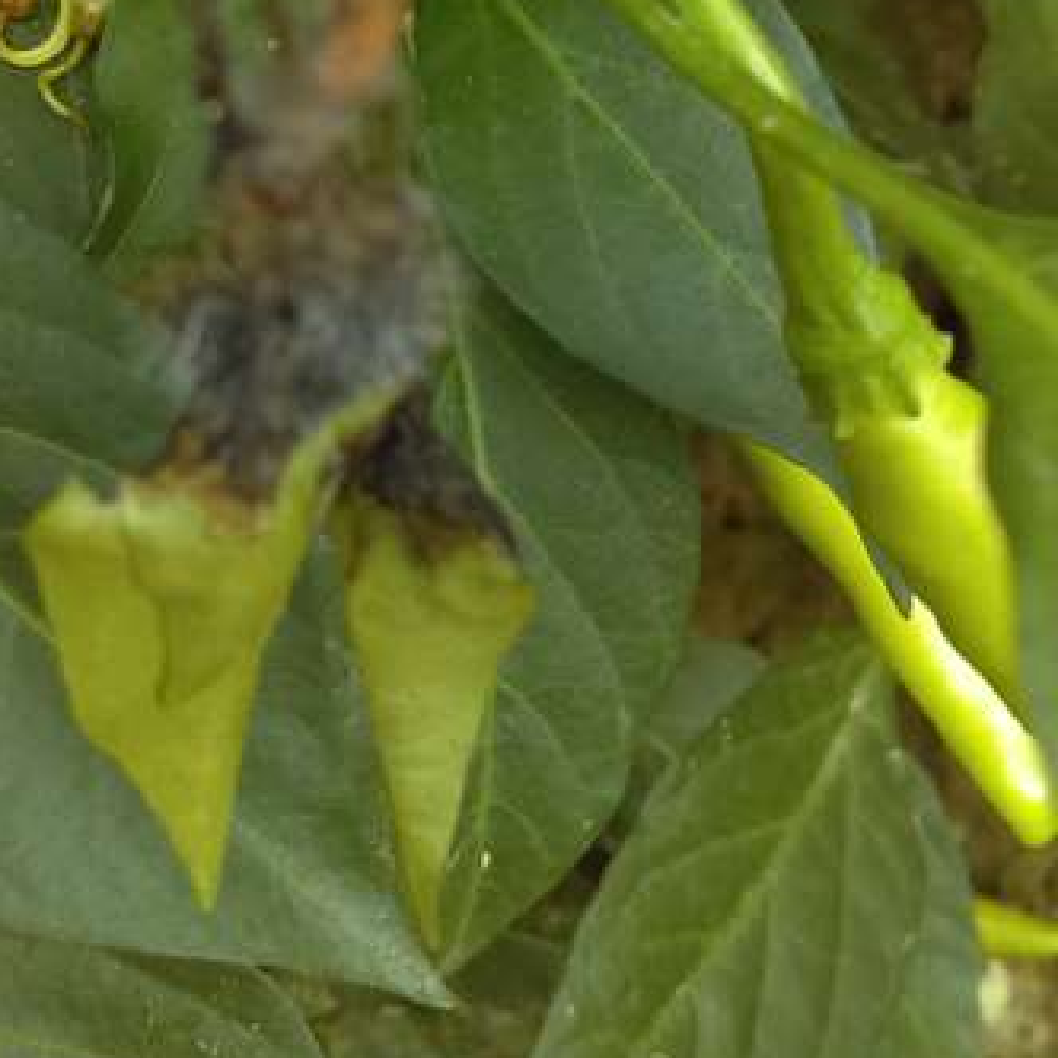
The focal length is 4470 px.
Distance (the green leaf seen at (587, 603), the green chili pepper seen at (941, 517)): 100 millimeters
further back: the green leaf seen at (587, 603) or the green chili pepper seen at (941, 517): The green leaf
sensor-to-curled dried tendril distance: 445 millimeters
